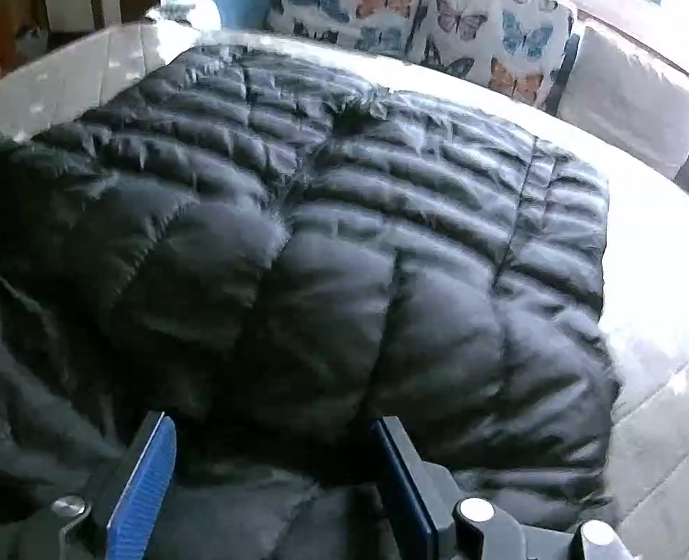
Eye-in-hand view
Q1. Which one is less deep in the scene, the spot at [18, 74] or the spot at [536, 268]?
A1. The closer one is the spot at [536, 268].

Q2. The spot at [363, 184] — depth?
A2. It's 263 mm away.

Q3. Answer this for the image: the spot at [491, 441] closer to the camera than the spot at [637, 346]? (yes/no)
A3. Yes

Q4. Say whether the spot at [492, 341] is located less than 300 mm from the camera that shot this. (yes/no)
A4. Yes

